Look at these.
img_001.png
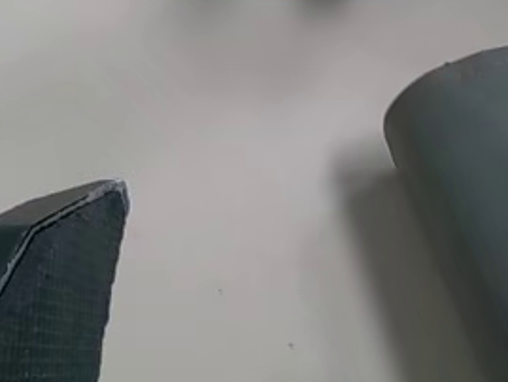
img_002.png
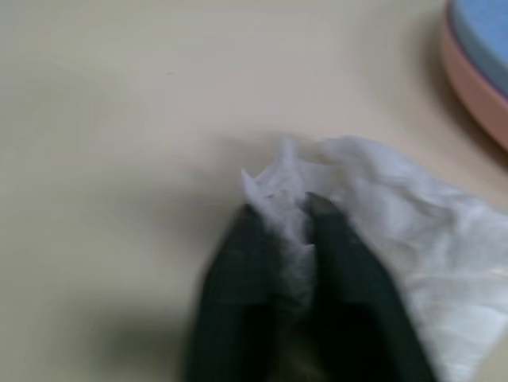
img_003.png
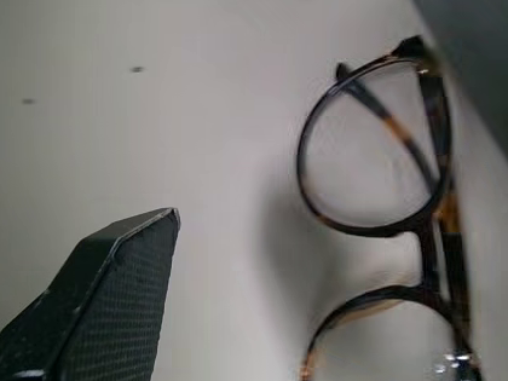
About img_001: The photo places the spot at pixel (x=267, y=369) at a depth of 17.5 centimetres.
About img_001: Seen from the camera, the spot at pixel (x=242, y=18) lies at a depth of 25.2 centimetres.
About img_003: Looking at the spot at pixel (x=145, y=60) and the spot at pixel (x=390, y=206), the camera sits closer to the spot at pixel (x=390, y=206).
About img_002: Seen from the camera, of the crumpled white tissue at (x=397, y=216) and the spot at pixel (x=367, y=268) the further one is the crumpled white tissue at (x=397, y=216).
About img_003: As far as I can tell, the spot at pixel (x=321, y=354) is 13.6 centimetres from the camera.
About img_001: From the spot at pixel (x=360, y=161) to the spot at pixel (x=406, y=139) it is 3.2 centimetres.
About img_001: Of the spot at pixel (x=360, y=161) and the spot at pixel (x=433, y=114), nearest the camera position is the spot at pixel (x=433, y=114).
